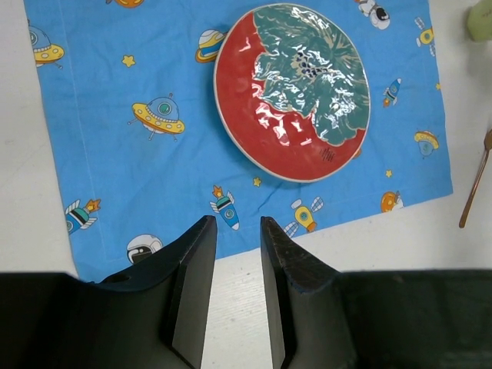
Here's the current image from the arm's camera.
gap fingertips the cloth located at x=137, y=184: 0.200 m
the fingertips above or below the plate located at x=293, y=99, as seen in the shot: below
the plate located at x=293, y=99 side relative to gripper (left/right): right
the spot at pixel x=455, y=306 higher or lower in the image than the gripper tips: lower
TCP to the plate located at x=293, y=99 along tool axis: 0.241 m
